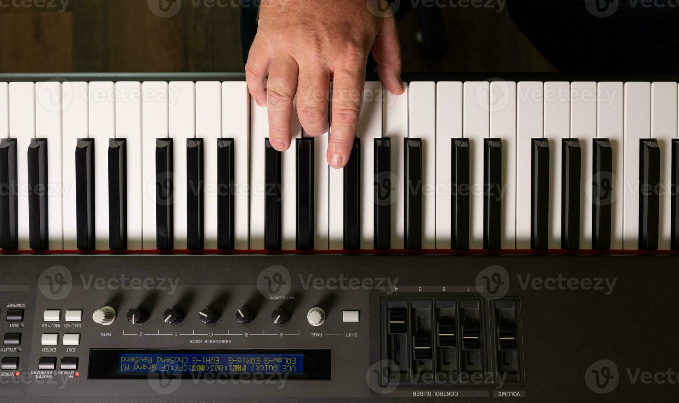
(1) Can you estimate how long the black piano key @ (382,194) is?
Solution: 3.8 inches.
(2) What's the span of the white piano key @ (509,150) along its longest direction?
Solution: 5.7 inches.
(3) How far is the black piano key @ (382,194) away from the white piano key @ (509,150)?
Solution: 4.7 inches.
